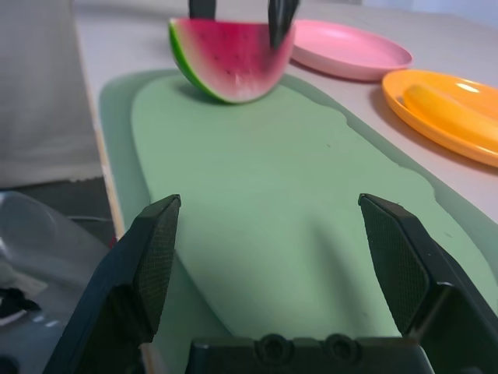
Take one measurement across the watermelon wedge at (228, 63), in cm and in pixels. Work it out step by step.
Physical size: about 6.3 cm
Edge pixels: (226, 101), (232, 23)
Apparent size = sqrt((232 - 226)^2 + (101 - 23)^2) = 78 px
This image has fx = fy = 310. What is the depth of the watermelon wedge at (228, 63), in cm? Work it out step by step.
Depth = focal length * physical size / apparent size = 310 * 6.3 / 78 = 25.0 cm
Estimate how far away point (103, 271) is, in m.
0.084
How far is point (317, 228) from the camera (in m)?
0.166
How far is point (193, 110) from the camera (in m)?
0.240
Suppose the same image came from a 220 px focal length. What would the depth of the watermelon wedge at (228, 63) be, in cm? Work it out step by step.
Depth = focal length * physical size / apparent size = 220 * 6.3 / 78 = 17.8 cm
